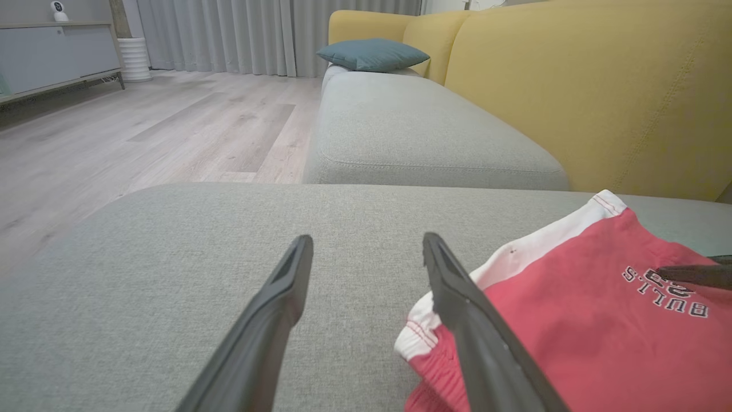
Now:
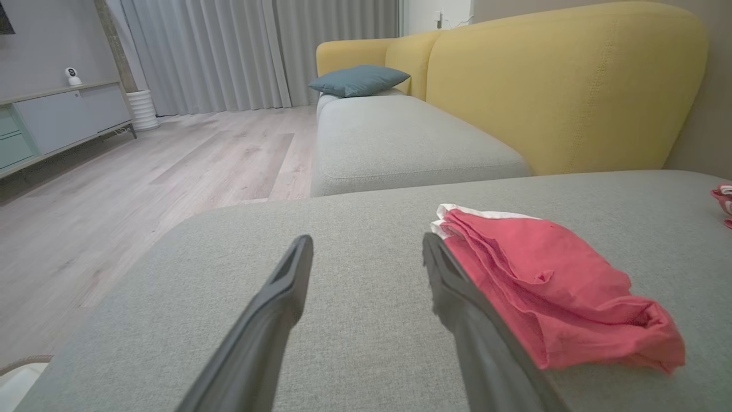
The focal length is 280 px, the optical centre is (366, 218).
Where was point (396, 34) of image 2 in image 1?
[417, 12]
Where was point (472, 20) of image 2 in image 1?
[506, 4]
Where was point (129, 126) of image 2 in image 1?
[118, 75]
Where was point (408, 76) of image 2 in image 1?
[427, 58]
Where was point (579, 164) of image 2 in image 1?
[630, 183]
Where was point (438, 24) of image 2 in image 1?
[466, 5]
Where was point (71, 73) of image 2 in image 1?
[57, 7]
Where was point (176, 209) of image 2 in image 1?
[151, 173]
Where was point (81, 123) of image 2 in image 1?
[62, 64]
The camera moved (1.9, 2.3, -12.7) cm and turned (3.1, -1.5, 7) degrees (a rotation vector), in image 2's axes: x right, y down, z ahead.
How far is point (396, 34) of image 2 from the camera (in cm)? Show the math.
Same point in image 1: (417, 12)
Lens distortion: small
Without the rotation = (417, 12) rotated by (-3.1, 1.5, -7) degrees = (399, 29)
Disparity in y = 29 - 34 = -5 px, too small to triangulate
Depth by eye ~ 327.0 cm
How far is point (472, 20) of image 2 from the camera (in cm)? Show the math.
Same point in image 1: (506, 4)
Lens distortion: too large to triangulate
Depth by eye ~ 160.2 cm
